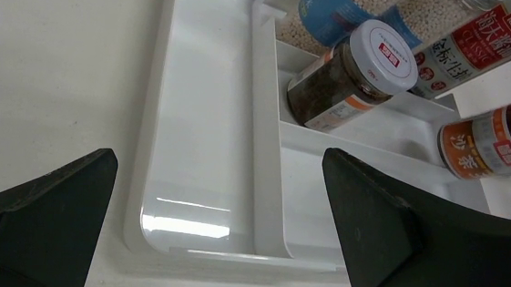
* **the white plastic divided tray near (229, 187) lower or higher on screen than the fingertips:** lower
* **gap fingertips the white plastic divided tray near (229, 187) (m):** 0.125
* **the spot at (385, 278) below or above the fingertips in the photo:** below
